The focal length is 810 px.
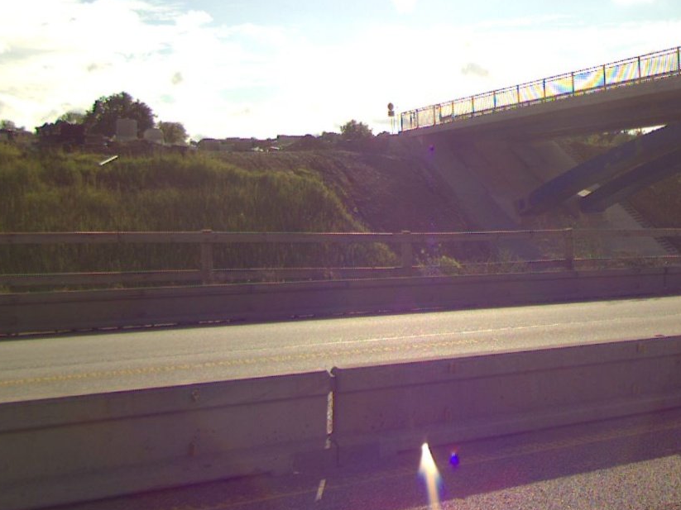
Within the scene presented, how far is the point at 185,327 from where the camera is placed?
10.5m

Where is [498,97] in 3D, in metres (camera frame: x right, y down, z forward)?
(9.52, -9.08, 47.57)

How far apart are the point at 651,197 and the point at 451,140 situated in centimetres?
1537

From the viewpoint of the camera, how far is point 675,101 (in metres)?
37.7

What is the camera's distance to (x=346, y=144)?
58.5 meters

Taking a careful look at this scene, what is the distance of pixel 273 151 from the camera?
53.0m

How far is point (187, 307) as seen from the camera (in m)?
11.5

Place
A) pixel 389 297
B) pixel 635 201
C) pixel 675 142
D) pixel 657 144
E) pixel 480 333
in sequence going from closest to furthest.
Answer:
pixel 480 333 → pixel 389 297 → pixel 657 144 → pixel 675 142 → pixel 635 201

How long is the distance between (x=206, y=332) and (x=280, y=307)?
111 inches

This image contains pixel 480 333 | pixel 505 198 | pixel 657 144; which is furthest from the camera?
pixel 505 198

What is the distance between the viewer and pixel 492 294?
13502mm

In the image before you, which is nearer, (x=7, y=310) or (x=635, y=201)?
(x=7, y=310)

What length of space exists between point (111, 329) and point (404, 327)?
3635mm

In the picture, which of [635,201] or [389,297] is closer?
[389,297]

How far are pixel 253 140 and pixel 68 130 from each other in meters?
17.8

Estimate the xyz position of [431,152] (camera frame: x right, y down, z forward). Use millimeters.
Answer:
(6374, -6840, 56055)

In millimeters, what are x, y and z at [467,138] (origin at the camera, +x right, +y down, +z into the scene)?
(9335, -8174, 58592)

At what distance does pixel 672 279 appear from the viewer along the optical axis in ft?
50.2

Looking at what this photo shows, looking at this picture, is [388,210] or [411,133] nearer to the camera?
[388,210]

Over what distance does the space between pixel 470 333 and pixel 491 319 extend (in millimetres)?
1656

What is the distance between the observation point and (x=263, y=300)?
1201 cm

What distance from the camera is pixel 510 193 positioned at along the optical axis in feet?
168

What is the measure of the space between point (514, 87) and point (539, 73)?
93.2 inches
